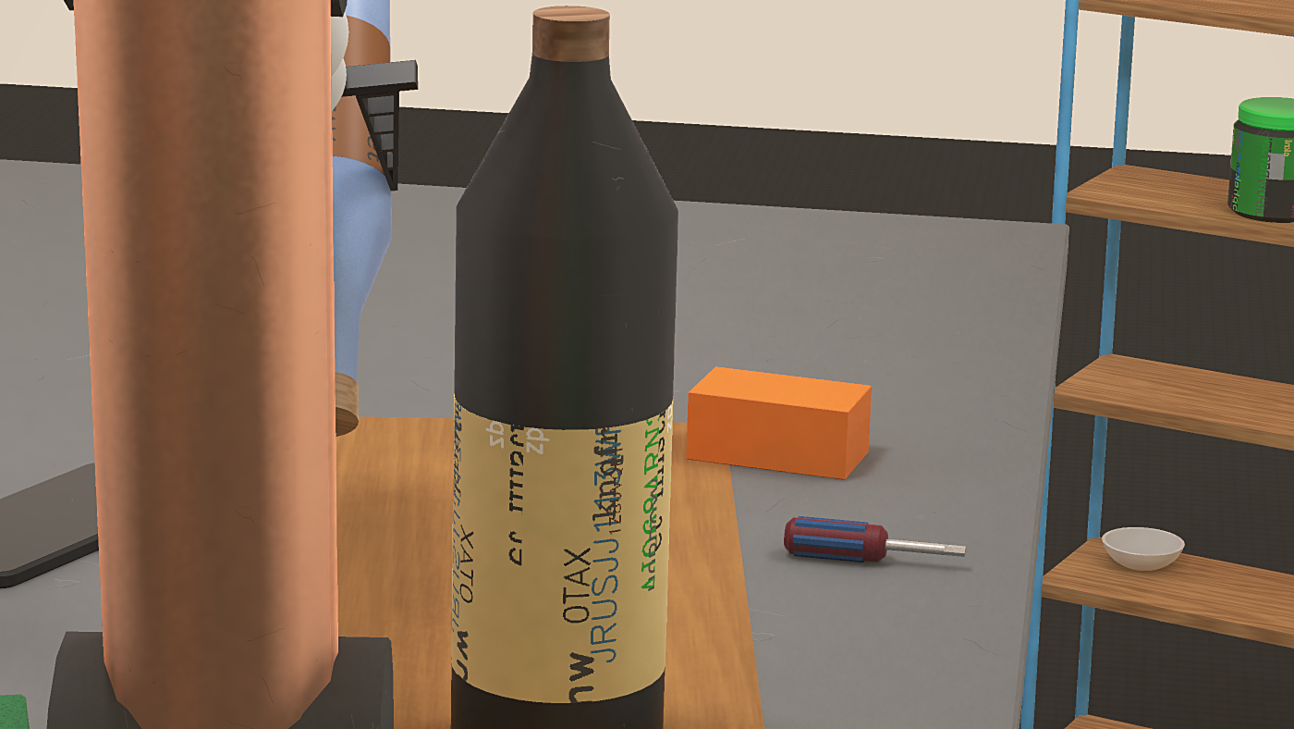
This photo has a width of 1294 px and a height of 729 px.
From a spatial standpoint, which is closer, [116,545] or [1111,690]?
[116,545]

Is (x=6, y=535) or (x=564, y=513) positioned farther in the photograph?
(x=6, y=535)

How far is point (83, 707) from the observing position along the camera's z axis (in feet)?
3.719

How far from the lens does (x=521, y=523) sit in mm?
1395

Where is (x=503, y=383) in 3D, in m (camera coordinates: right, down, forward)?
(-0.056, 0.007, 1.382)

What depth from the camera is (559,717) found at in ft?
4.649

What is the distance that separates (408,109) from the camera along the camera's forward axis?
6.157 meters

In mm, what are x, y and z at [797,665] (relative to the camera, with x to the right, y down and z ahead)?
(67, 133, 1567)

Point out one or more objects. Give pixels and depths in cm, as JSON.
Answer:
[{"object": "screwdriver", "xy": [851, 540], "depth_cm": 168.6}, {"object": "bottle", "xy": [563, 404], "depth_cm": 137.8}]

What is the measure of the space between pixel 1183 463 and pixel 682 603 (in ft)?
9.409

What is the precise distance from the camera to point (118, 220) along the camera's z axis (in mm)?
1054

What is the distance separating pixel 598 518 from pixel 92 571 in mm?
357

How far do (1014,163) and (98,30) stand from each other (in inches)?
194.32

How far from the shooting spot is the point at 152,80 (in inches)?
40.44

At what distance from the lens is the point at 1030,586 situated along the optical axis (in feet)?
5.490

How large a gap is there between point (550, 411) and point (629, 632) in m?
0.102

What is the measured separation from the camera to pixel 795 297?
2.128 m

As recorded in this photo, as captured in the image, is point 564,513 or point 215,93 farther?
point 564,513
